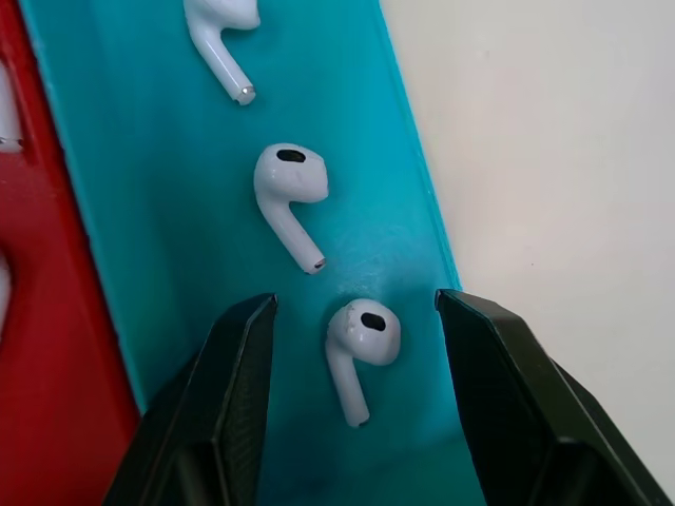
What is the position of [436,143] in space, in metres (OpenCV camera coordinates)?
(0.030, -0.031, 0.118)

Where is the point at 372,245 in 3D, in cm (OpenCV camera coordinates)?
(1.1, -0.2, 11.0)

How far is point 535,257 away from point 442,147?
42mm

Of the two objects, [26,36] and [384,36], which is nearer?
[26,36]

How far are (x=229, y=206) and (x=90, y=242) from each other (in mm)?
38

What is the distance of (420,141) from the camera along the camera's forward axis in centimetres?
11.6

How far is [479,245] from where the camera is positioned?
118mm

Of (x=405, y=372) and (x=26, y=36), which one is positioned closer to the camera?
(x=26, y=36)

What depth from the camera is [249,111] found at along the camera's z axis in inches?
4.20

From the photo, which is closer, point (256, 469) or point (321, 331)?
point (256, 469)

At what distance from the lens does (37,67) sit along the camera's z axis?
73mm

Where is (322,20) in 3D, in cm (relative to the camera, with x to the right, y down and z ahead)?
(-0.3, -6.3, 11.1)

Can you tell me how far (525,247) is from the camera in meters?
0.120

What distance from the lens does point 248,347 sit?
0.073m

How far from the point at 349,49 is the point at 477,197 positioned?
54 mm

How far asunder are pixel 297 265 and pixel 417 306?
3.4 centimetres

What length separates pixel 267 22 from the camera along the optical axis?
108 millimetres

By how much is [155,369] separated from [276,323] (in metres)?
0.036

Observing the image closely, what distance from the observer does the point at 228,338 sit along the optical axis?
0.234ft

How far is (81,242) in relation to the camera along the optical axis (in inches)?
2.84

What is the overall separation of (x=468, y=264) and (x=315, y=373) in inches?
2.07
